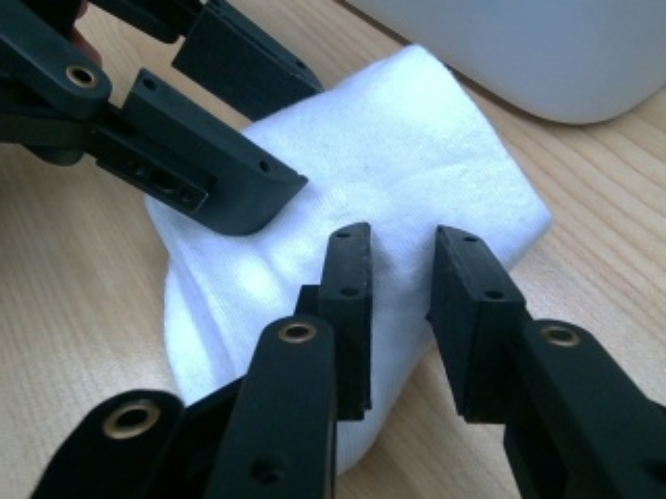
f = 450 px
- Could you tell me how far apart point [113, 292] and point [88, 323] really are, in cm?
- about 1.1 cm
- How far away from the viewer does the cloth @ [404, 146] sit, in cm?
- about 11.2 cm
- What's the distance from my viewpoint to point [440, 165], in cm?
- about 11.0 cm
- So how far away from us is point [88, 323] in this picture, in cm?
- about 13.7 cm
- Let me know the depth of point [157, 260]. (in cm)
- about 14.6 cm
